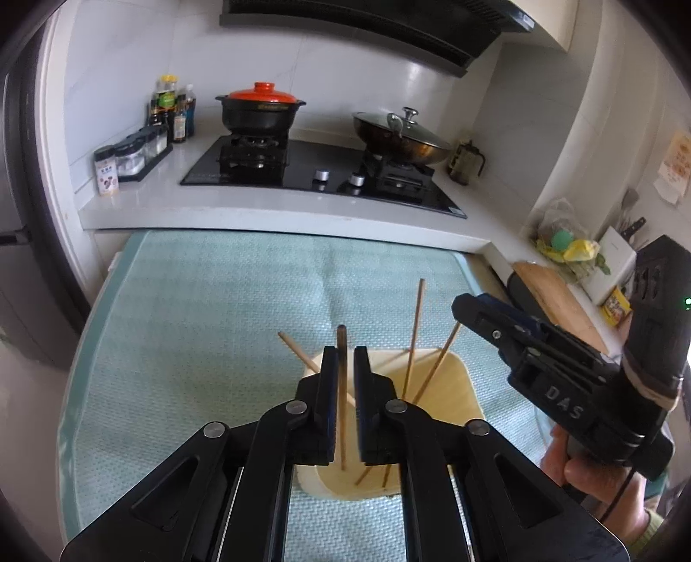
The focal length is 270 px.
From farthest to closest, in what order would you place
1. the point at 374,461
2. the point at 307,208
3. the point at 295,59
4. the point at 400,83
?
the point at 400,83 → the point at 295,59 → the point at 307,208 → the point at 374,461

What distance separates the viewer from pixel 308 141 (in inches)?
33.98

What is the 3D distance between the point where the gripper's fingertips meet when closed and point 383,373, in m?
0.134

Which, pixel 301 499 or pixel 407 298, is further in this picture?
pixel 407 298

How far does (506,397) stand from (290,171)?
0.687 metres

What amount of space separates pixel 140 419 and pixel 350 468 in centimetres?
25.7

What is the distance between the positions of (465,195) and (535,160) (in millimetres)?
306

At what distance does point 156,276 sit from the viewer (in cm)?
37.3

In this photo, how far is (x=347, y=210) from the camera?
54.7 cm

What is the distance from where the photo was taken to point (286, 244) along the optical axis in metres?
0.503

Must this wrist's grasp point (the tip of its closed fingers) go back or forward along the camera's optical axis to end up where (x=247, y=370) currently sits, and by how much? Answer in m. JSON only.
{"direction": "forward", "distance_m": 0.186}

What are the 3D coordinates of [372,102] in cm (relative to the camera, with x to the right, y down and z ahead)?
(11.0, -69.6, 83.5)

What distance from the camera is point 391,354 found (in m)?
0.242

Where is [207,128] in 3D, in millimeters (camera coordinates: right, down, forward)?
(-504, -588, 773)

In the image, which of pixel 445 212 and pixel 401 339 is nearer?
pixel 401 339

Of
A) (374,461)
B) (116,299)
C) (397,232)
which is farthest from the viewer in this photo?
(397,232)

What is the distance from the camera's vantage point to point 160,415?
0.775ft

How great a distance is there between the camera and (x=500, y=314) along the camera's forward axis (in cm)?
13.7

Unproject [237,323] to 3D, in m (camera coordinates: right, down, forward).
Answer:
(-0.152, 0.053, 0.361)

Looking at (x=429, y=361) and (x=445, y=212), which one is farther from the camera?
(x=445, y=212)

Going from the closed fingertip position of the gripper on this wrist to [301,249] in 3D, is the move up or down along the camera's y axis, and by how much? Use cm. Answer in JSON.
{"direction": "up", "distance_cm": 10.5}

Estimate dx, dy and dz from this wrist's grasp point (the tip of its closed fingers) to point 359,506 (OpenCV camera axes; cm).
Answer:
(1.9, 21.1, 9.4)

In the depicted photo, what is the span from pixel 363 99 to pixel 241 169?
0.577 meters

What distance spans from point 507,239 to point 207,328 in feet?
2.583

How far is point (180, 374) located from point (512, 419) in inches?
19.82

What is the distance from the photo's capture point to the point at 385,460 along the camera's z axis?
0.064 meters

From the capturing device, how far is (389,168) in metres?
0.708
